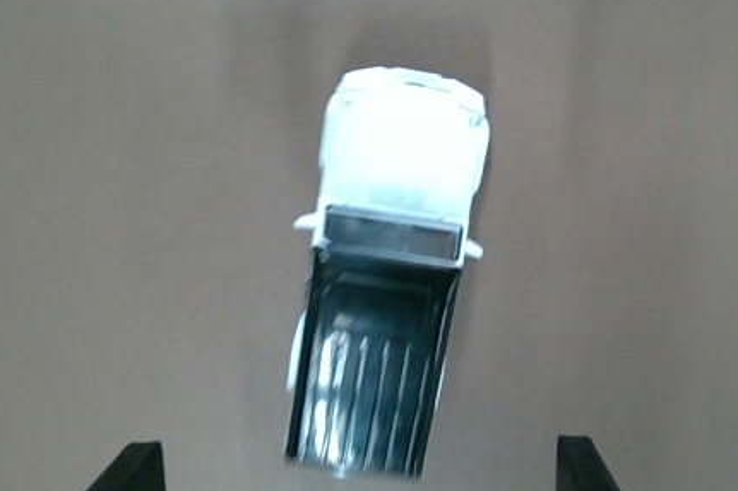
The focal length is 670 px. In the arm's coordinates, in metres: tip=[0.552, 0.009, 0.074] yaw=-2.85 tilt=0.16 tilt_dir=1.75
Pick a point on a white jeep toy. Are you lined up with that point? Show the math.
White jeep toy: pixel (382, 300)
Going straight down, the gripper lands at: (372, 388)
Offset right in the image ≈ 0.003 m
Offset up in the image ≈ 0.027 m
Image right, in the arm's axes = (cos(yaw), sin(yaw)) = (cos(-2.85), sin(-2.85)) = (-0.958, -0.287)
Image up, in the arm's axes = (-sin(yaw), cos(yaw)) = (0.287, -0.958)
Move = offset right * image right + offset up * image up = 0.003 * (-0.958, -0.287) + 0.027 * (0.287, -0.958) = (0.005, -0.027) m
New position = tip + move = (0.552, 0.009) + (0.005, -0.027) = (0.557, -0.018) m
Distance to move = sqrt(0.005^2 + (-0.027)^2) = 0.027 m
Lined up (within 0.02 m)? 0.027 >= 0.02, so no
